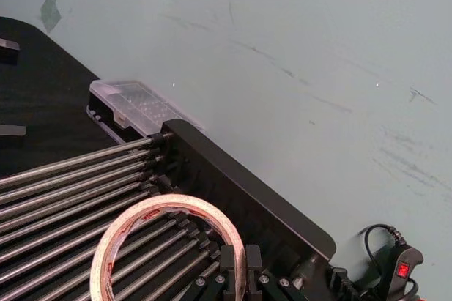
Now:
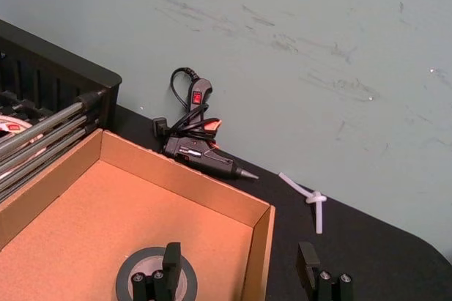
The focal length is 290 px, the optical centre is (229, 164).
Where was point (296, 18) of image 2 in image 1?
out of view
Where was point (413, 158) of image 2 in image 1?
out of view
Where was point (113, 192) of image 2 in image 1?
out of view
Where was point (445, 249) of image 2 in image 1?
out of view
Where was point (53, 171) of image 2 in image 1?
out of view
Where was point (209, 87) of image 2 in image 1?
[420, 260]
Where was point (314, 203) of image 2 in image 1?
out of view
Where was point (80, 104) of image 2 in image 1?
[299, 281]
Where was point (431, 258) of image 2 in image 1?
out of view
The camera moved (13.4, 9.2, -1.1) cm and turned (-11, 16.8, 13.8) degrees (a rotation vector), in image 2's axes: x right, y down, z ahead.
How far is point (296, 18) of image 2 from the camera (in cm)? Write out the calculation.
In image 1: out of view, so can't triangulate
Depth ~ 30.5 cm
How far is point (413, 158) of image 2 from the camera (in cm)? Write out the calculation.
In image 1: out of view, so can't triangulate
Depth ~ 36.3 cm
